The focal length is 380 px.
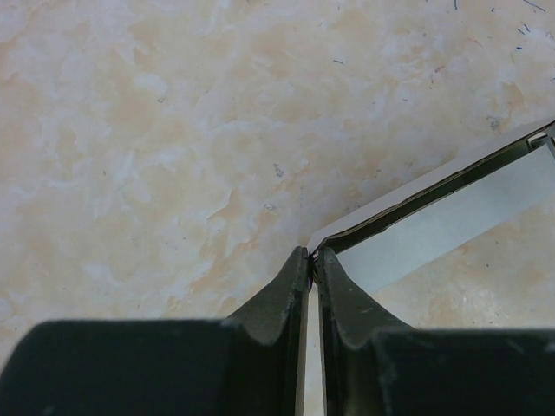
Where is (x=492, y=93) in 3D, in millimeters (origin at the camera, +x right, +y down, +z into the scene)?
(153, -82, 251)

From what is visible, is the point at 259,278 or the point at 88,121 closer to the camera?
the point at 259,278

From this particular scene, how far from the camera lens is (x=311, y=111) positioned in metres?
0.261

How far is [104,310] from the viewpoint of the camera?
0.821 feet

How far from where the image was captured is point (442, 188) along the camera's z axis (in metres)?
0.164

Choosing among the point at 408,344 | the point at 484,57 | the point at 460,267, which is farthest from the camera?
the point at 484,57

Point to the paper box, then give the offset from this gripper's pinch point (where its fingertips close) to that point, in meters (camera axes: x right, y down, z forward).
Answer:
(451,212), offset (0.063, -0.017, 0.011)

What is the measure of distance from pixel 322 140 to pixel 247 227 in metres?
0.078

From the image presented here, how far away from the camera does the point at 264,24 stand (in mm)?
276

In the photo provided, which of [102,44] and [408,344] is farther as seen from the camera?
[102,44]

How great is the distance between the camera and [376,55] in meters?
0.264

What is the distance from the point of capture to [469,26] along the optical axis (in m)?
0.262

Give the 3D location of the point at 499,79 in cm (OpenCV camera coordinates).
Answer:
(15.9, -9.2, 25.3)

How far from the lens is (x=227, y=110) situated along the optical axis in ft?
0.874

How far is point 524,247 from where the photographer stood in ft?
0.760

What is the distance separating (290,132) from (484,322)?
17.9 centimetres

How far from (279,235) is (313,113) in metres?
0.088

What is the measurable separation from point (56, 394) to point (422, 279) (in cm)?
23.4
